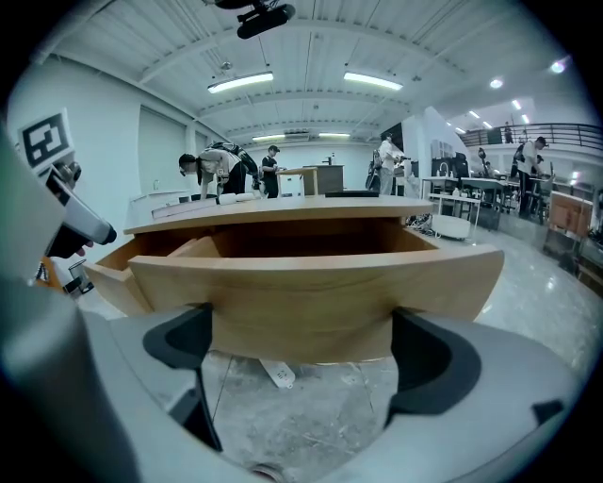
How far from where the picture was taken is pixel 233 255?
29.4 centimetres

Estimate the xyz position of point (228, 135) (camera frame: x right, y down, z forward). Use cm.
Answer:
(-247.1, -366.0, 413.3)

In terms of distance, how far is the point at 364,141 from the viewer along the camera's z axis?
488.9 centimetres

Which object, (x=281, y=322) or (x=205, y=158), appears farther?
(x=205, y=158)

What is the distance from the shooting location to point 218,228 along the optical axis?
26.6cm

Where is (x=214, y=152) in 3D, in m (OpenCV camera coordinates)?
(-1.021, -1.051, 1.443)

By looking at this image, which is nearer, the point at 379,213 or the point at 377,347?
the point at 377,347

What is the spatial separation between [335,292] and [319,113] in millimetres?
5220

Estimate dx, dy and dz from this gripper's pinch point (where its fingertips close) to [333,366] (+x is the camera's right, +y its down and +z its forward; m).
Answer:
(0.111, 0.328, 0.230)

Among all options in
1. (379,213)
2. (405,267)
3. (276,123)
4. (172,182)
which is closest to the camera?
(405,267)

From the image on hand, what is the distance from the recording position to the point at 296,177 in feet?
19.045

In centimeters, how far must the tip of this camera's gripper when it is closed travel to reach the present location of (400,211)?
19.5

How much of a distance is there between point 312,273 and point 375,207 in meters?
0.161

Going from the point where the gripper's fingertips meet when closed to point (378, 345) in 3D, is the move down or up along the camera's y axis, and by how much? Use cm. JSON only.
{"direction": "down", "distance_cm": 3.3}

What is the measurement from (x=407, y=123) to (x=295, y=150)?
157.30 inches

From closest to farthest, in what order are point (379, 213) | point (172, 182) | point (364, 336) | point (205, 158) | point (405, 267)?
point (405, 267)
point (364, 336)
point (379, 213)
point (205, 158)
point (172, 182)

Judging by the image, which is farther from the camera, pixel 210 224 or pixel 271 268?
pixel 210 224

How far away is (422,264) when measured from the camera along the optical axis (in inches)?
2.53

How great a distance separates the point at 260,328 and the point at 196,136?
5156mm

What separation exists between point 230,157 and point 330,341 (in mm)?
1992

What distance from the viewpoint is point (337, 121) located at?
400.5cm

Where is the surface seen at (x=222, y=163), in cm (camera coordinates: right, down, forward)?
(-92.4, -91.9, 152.2)

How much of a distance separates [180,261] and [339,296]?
10.6cm

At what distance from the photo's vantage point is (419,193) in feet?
9.184

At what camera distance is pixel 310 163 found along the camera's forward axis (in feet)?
17.439

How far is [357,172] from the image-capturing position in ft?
17.505

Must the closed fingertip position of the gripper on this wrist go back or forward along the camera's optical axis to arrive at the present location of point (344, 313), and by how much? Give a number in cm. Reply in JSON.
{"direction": "back", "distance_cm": 2.9}
